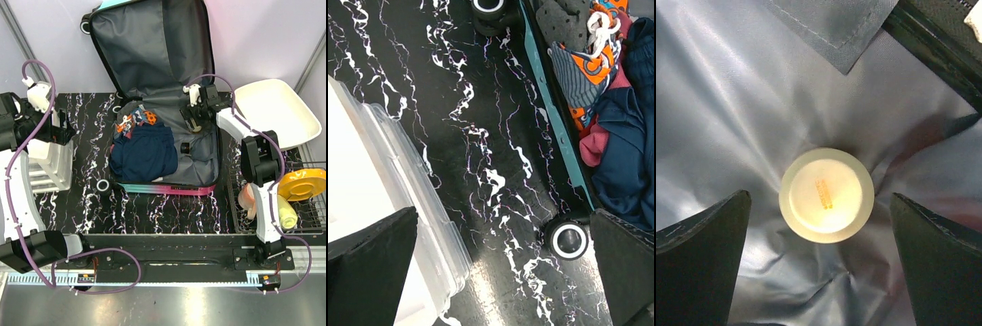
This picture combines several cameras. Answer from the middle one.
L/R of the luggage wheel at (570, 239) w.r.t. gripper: Right.
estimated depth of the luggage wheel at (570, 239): 41 cm.
